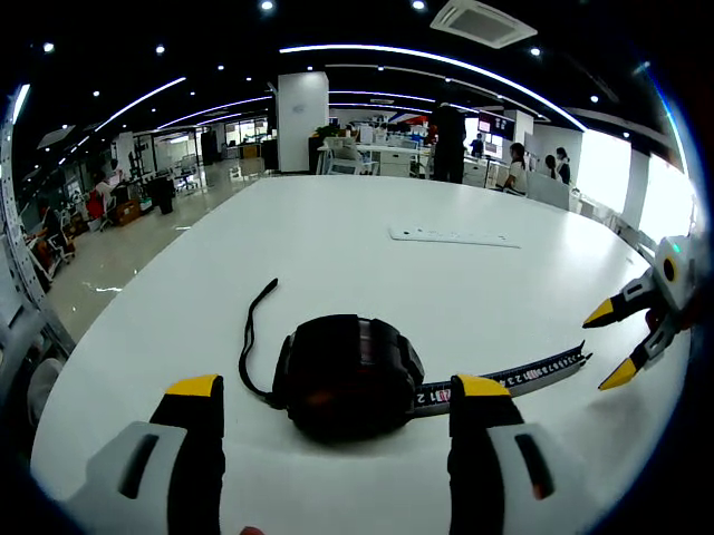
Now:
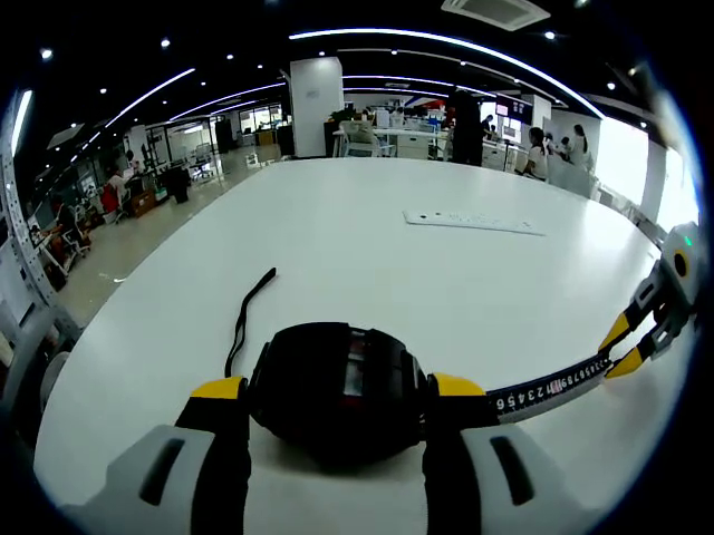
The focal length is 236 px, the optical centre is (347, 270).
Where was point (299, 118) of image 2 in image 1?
[284, 132]
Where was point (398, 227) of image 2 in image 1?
[384, 242]
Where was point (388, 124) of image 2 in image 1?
[372, 140]
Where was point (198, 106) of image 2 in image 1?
[185, 116]
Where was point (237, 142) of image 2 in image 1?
[221, 154]
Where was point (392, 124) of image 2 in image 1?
[375, 140]
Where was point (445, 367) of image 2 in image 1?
[433, 359]
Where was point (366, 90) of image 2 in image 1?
[351, 106]
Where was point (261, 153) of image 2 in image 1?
[245, 166]
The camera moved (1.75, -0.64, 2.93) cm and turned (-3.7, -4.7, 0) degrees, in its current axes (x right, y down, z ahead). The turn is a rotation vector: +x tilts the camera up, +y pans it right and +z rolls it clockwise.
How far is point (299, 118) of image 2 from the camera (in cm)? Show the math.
Same point in image 1: (284, 132)
Lens distortion: too large to triangulate
Depth: about 434.4 cm
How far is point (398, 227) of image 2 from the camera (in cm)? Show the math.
Same point in image 1: (384, 242)
Lens distortion: small
With the camera's turn undone = (384, 242) rotated by (3.7, 4.7, 0) degrees = (405, 226)
Disparity in x = 405 - 398 = 7 px, too small to triangulate
Depth: about 34.1 cm
